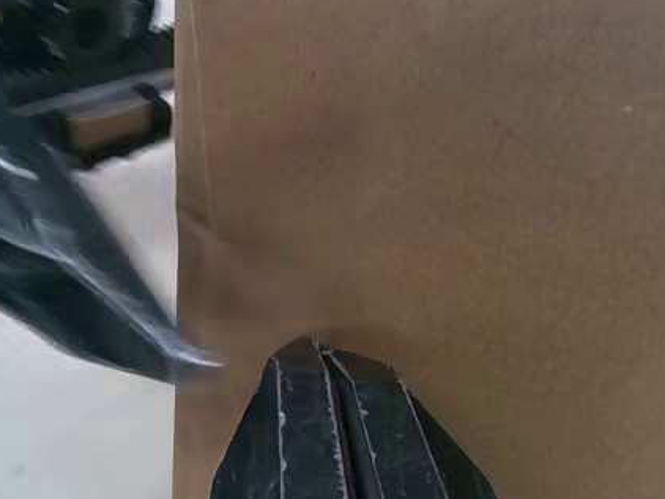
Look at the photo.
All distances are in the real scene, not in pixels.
distance from the point at (620, 314) to the point at (226, 200) is roughly 0.056 metres
The image puts the point at (620, 314) at a depth of 0.087 metres.
The direct distance between the point at (41, 295) and the point at (200, 221) works out to 0.025 metres.
The image puts the point at (41, 295) at a depth of 0.076 metres.
The estimated depth of the point at (651, 66) from the camera is 0.076 metres.
The point at (211, 206) lies at a distance from the point at (650, 345) of about 0.063 metres.
Measured from the camera, the point at (650, 345) is 0.087 metres away.
